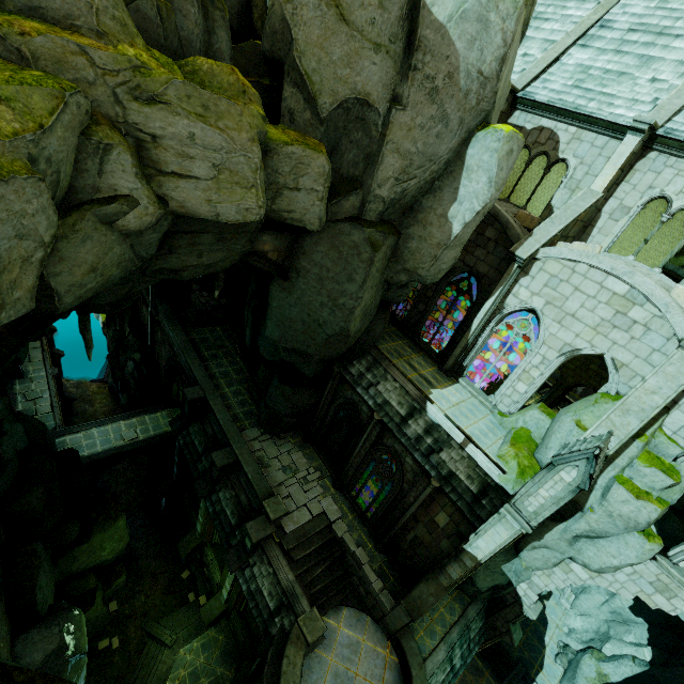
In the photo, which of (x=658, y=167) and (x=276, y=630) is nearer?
(x=658, y=167)

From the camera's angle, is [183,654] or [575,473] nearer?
[575,473]

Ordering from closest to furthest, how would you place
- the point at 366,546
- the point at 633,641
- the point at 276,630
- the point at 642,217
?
the point at 276,630, the point at 366,546, the point at 642,217, the point at 633,641

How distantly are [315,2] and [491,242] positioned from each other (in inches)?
398

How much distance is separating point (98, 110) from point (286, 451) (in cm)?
1652

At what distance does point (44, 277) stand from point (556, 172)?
27.5 m

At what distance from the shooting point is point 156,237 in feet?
27.4

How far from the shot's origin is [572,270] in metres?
12.5

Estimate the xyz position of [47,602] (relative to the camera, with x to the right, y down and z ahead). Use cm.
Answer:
(-1180, 1043, 1371)

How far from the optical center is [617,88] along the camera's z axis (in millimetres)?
14211

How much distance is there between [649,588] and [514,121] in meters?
19.8

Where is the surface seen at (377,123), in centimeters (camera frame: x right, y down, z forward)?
(106, -650, 1017)

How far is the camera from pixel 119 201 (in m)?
7.04

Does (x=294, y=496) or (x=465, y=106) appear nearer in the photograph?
(x=465, y=106)

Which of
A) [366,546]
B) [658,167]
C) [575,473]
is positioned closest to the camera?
[575,473]

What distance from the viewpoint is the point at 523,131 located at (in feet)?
52.5

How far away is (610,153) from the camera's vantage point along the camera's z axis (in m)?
13.8

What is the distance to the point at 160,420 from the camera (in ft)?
85.1

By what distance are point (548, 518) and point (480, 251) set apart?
35.9ft

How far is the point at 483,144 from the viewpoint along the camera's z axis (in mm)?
10383

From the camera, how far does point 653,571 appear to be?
1188cm

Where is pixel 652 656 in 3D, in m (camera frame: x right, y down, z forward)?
(19.08, 19.34, 21.02)

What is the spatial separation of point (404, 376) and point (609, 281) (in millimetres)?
8298
